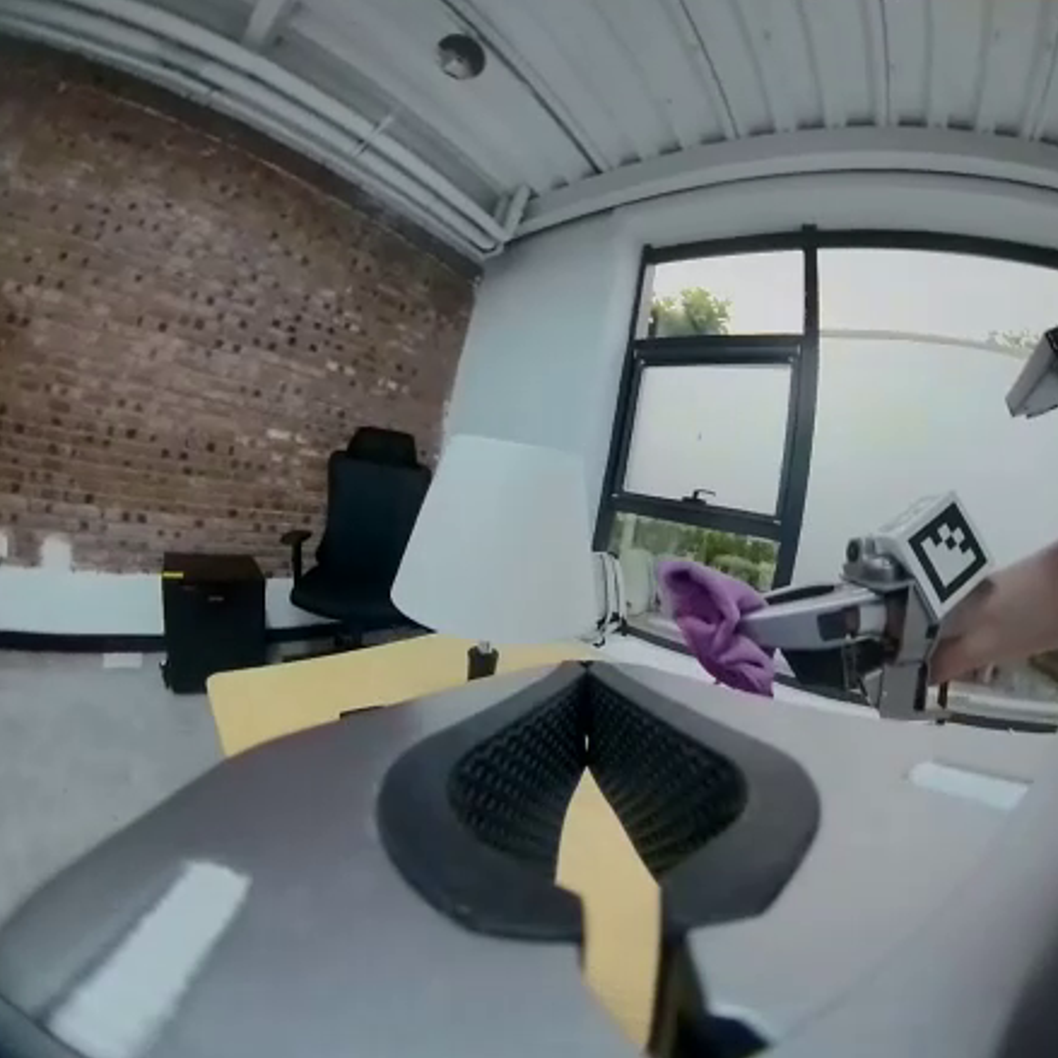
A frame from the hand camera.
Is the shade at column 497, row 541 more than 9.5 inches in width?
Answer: no
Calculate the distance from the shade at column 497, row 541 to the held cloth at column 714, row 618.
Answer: ~7 inches
